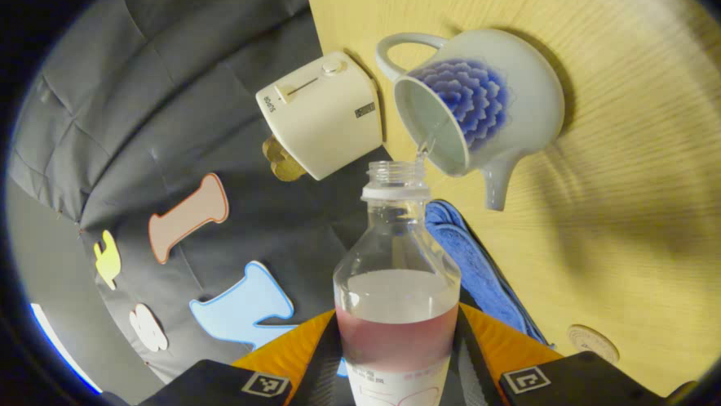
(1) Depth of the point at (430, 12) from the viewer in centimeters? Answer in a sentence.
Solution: It's roughly 14.0 cm from the lens.
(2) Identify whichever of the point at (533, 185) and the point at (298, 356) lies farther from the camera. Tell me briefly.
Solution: the point at (533, 185)
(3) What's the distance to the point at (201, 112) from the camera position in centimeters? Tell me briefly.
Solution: Roughly 57.6 cm.
